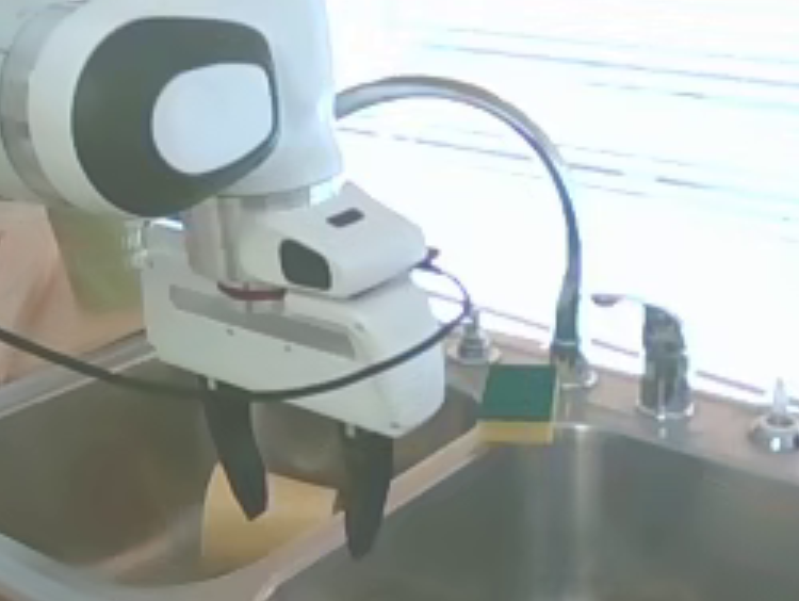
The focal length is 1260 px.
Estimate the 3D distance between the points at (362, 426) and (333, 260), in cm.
10.2
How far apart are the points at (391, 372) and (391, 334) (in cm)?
1.9
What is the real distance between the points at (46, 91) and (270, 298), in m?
0.167
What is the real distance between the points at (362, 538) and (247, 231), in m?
0.194
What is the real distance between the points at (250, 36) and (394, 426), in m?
0.201
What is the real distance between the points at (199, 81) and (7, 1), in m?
0.111
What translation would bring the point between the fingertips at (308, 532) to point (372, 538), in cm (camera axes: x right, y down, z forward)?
4.2, 0.1, -2.7
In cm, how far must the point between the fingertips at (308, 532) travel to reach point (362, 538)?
5.1
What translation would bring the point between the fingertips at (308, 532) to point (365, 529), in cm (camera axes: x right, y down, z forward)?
3.9, -0.6, -3.7
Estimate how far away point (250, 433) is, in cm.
75.1
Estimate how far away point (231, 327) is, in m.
0.692
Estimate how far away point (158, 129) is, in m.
0.525
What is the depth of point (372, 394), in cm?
64.1
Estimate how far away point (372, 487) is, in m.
0.705
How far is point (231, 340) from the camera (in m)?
0.696
